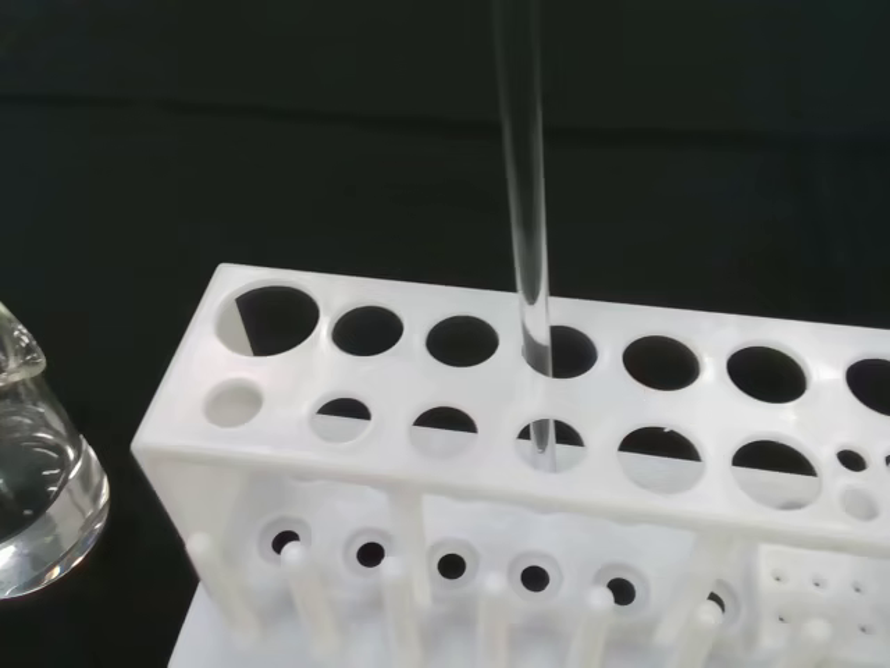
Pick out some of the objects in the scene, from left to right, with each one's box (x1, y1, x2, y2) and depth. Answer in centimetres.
clear glass flask: [0, 303, 108, 598], 27.7 cm
white test tube rack: [134, 264, 890, 668], 22.0 cm

